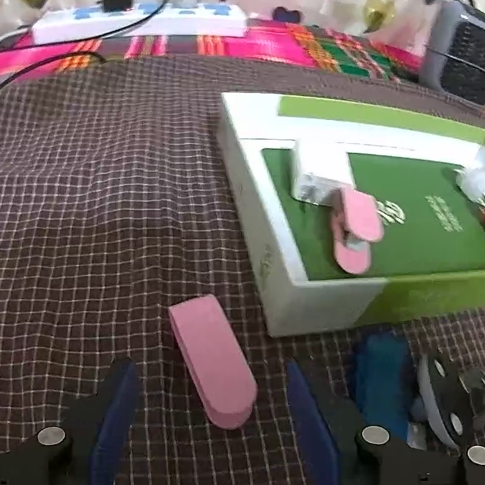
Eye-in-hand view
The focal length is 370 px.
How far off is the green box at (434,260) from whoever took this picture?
7.2 inches
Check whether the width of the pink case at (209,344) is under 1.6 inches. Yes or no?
Yes
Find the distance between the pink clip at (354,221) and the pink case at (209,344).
3.4 inches
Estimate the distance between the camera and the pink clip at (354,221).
6.2 inches
